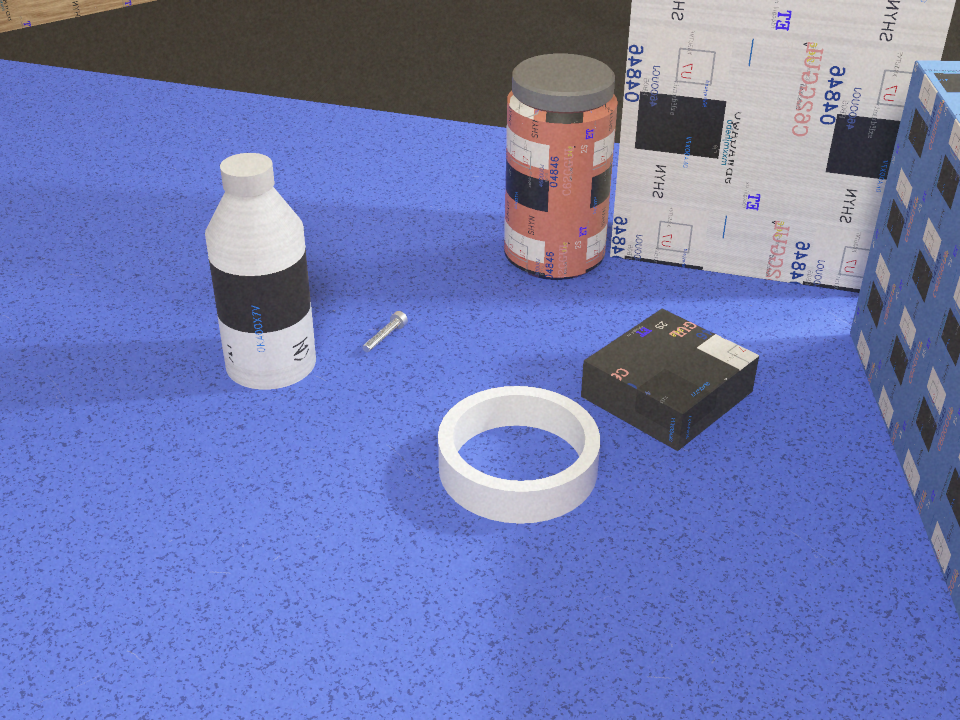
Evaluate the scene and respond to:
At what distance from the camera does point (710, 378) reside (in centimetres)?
70.3

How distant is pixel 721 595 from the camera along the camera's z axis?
0.604 m

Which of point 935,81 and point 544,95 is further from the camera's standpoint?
point 544,95

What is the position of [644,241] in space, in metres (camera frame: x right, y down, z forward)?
(0.121, -0.087, 0.855)

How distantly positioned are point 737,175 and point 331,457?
0.345 m

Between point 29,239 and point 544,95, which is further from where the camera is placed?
point 29,239

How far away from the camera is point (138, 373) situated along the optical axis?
75.3 centimetres

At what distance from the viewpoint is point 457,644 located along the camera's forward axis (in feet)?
1.894

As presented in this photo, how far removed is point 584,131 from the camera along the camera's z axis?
2.532ft

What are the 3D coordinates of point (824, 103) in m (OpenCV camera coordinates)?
(0.225, -0.167, 0.761)

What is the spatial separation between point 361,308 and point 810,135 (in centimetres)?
32.6

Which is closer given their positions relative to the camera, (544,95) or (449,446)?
(449,446)

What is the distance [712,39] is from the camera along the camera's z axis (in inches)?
29.75

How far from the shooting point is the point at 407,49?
3188 millimetres

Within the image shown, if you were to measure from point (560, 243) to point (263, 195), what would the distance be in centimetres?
23.1

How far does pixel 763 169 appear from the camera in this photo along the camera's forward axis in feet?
2.619

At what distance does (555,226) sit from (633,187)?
0.067 meters
